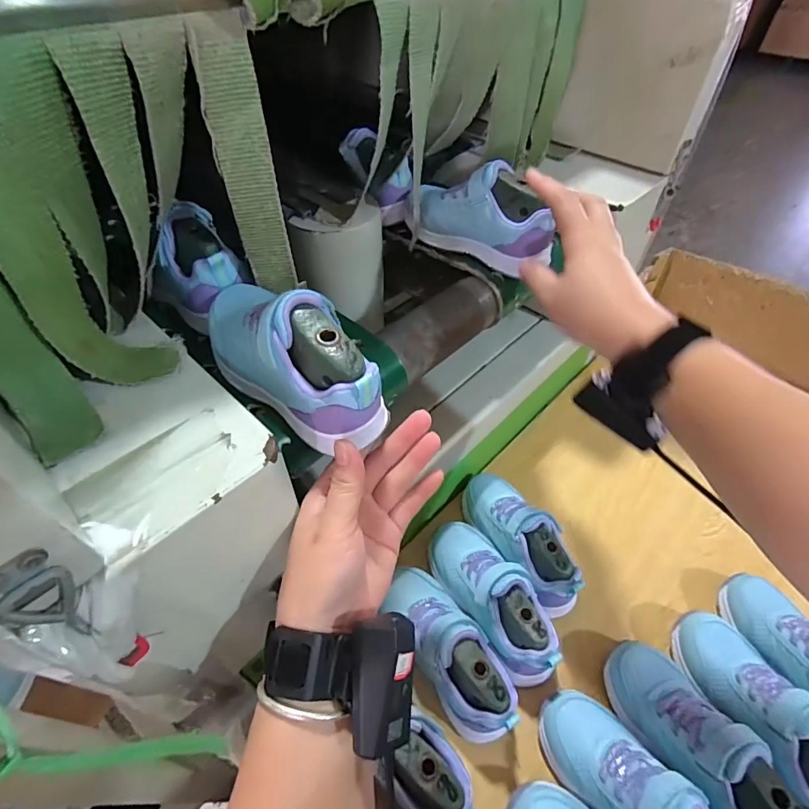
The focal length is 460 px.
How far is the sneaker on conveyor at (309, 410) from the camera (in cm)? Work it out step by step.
Opposite edges: (217, 295), (386, 427)
Actual size ≈ 15.1 cm
Size in the image = sqrt((386 - 217)^2 + (427 - 295)^2) = 214 px
Depth = focal length * actual size / size in the image = 460 * 15.1 / 214 = 32.5 cm
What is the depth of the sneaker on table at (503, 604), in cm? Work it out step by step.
Opposite edges: (442, 525), (552, 672)
Actual size ≈ 18.7 cm
Size in the image = sqrt((552 - 442)^2 + (672 - 525)^2) = 184 px
Depth = focal length * actual size / size in the image = 460 * 18.7 / 184 = 46.8 cm
